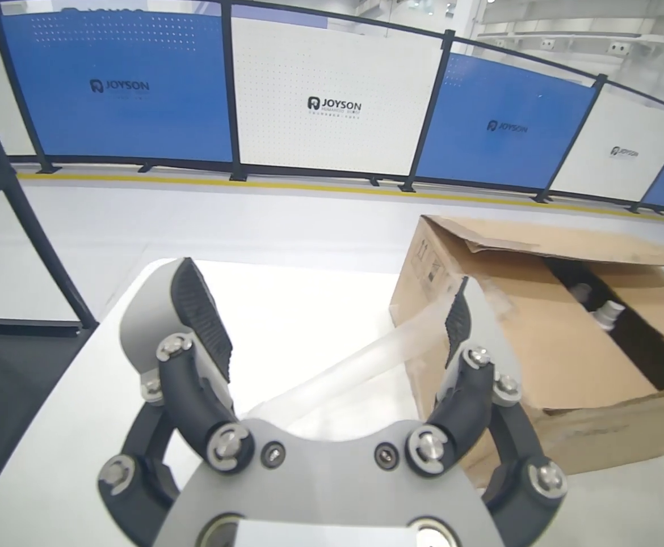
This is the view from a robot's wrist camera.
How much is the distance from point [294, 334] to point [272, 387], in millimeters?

Around 79 mm.

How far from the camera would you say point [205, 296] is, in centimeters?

Around 10.6 cm.

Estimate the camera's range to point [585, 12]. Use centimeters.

Around 317.6 cm.

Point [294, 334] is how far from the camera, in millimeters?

Around 370 mm.

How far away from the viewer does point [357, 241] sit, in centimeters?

Around 166.3 cm.

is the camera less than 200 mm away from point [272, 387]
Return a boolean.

False

